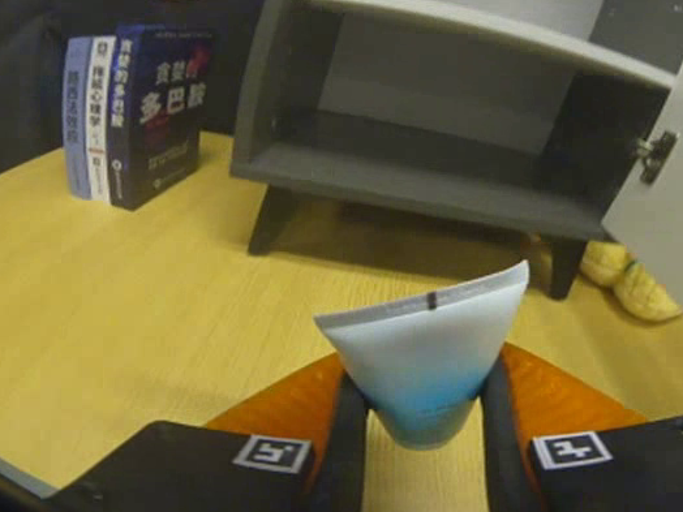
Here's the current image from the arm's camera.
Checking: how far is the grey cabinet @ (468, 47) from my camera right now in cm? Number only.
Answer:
52.7
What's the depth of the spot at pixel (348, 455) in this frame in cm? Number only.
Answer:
9.0
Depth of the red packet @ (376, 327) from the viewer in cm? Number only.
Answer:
no red packet visible
